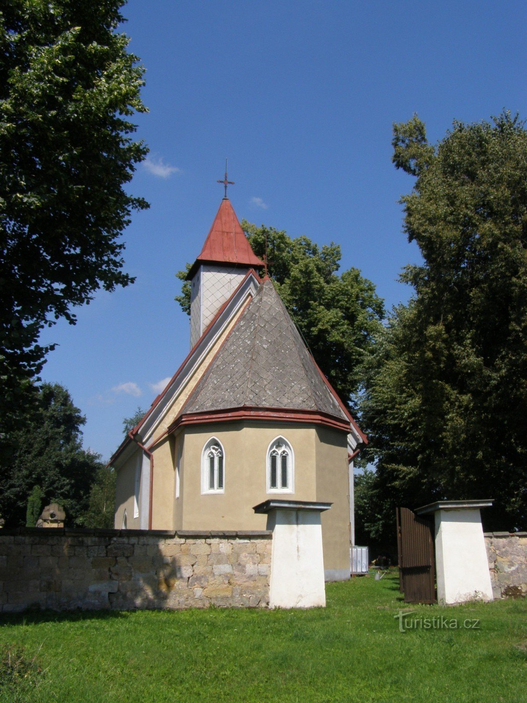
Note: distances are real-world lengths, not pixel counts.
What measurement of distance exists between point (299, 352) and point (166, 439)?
16.3 ft

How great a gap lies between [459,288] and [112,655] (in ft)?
48.1

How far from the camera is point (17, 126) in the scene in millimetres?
10023

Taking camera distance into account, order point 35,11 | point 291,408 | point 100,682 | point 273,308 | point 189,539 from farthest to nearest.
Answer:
point 273,308, point 291,408, point 189,539, point 35,11, point 100,682

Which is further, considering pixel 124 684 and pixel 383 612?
pixel 383 612

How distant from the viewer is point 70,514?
158ft

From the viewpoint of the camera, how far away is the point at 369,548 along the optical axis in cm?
3559

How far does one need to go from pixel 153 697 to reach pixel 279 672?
1588mm

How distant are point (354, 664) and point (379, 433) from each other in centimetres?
2555

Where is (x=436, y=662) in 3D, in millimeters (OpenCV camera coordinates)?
(2039, 3671, 7812)

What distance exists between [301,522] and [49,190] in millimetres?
7287

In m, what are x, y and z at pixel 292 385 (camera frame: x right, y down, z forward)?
(0.81, 0.95, 18.75)

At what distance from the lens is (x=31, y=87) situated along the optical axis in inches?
388

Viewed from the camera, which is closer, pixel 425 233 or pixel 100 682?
pixel 100 682

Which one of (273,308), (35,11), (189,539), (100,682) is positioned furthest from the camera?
(273,308)

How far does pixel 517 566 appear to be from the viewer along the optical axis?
1255 centimetres

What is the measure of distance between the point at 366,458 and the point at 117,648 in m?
25.9

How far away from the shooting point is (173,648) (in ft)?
28.0

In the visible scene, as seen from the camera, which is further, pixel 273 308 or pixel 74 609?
pixel 273 308

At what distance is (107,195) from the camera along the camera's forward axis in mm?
11250

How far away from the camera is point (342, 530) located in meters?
18.7

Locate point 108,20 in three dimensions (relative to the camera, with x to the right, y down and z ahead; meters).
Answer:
(-2.70, -5.77, 11.55)

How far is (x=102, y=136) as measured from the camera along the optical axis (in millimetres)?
10906
